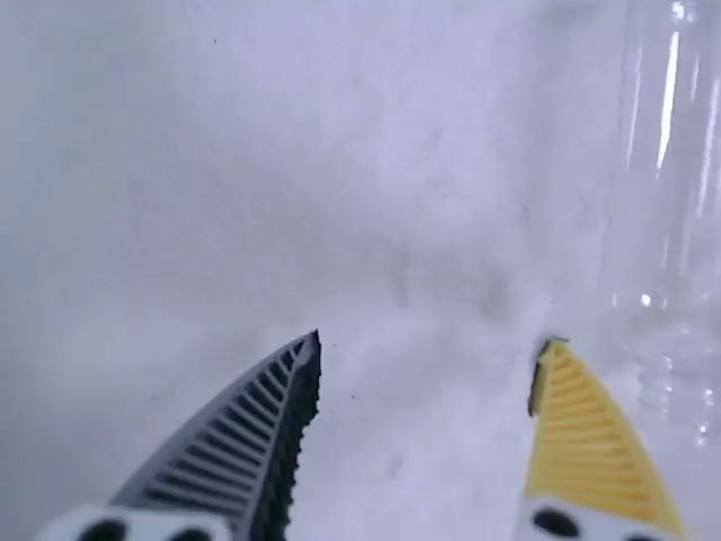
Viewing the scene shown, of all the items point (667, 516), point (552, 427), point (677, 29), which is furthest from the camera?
point (677, 29)

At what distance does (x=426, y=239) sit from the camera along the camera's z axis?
0.482 feet

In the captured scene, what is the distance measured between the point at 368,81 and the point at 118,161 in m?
0.076

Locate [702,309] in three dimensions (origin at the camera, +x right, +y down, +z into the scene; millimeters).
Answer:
(97, 11, 145)

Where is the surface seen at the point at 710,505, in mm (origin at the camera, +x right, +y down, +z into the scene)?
(102, 68, 148)

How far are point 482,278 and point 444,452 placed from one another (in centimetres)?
5.2

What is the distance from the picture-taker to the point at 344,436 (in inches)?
5.94

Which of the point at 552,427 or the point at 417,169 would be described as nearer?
the point at 552,427

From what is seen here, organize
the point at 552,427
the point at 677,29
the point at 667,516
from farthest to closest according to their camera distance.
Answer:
the point at 677,29 → the point at 552,427 → the point at 667,516

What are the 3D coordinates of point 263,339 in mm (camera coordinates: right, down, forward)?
(-29, 20, 150)

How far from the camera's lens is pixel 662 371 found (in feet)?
0.481

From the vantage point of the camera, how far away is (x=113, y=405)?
0.153 metres

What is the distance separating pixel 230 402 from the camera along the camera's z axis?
10.1 centimetres

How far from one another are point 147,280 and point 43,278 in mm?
31

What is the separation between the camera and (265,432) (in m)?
0.097

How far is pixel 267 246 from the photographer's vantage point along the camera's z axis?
149mm

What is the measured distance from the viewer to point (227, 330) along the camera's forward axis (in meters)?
0.151

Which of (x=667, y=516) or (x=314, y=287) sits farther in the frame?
(x=314, y=287)

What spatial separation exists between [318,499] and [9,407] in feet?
0.320

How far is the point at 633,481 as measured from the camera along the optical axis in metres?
0.084

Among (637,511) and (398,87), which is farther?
(398,87)

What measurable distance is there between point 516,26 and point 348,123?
54mm

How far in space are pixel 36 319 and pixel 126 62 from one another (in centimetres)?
8.0
